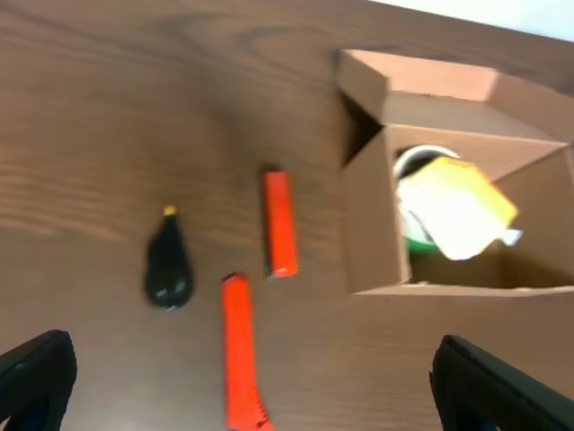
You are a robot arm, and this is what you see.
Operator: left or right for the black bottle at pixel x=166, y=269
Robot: left
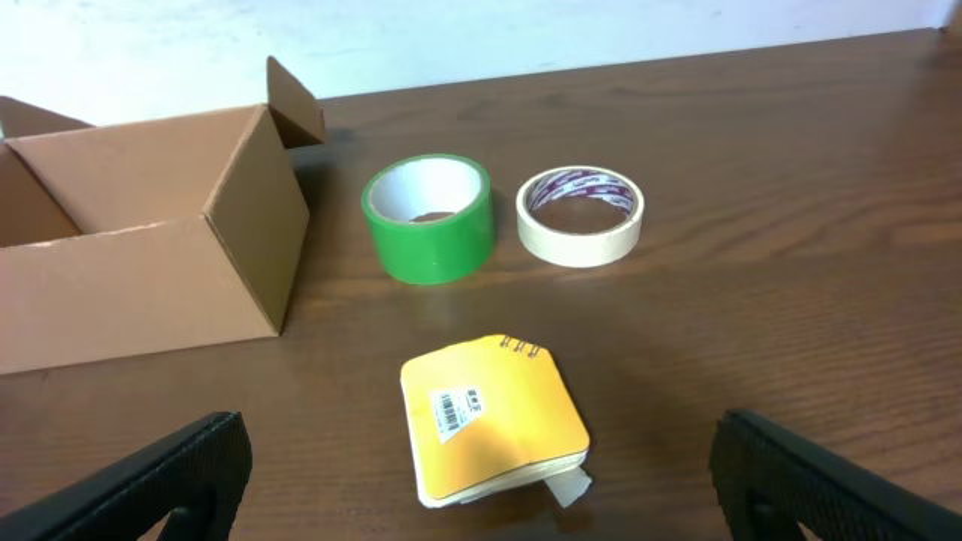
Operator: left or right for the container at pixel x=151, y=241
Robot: left
